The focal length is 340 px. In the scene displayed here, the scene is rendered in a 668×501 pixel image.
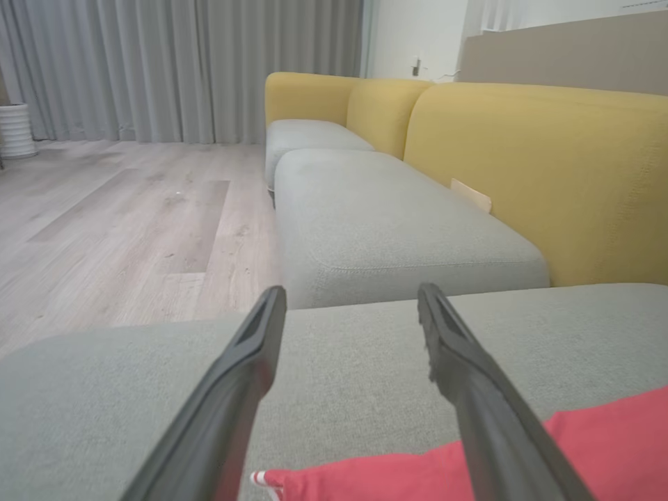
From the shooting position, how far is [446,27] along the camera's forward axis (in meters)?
1.815

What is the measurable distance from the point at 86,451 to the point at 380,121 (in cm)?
192.1

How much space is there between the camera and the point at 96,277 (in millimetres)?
1167

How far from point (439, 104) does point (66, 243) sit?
1.590 metres

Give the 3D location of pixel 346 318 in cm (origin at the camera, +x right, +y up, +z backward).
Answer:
(1.6, -8.9, -44.2)

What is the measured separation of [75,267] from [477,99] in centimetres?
151.0

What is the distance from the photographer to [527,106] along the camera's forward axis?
0.896 meters

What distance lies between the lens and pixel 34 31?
9.402ft

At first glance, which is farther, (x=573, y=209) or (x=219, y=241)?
(x=219, y=241)

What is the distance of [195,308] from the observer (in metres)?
1.047

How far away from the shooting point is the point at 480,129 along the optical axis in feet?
3.478

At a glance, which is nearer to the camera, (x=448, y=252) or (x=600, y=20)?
(x=448, y=252)

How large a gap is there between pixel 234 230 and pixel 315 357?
131.1 cm

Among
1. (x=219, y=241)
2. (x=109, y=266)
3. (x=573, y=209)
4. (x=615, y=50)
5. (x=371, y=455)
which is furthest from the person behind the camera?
(x=219, y=241)

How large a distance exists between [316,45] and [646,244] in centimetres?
342.0

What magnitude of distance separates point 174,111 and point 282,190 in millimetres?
2744

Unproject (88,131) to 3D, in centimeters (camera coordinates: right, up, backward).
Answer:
(-230.4, 111.6, -326.8)

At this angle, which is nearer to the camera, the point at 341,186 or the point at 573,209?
the point at 573,209

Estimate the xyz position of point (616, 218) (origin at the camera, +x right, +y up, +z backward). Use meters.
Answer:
(0.565, 0.064, -0.643)

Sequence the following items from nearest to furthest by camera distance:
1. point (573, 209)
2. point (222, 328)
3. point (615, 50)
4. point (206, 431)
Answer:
point (206, 431) < point (222, 328) < point (573, 209) < point (615, 50)

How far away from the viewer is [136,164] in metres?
2.572

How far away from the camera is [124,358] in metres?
0.360

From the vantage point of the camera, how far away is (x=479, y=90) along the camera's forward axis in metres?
1.144
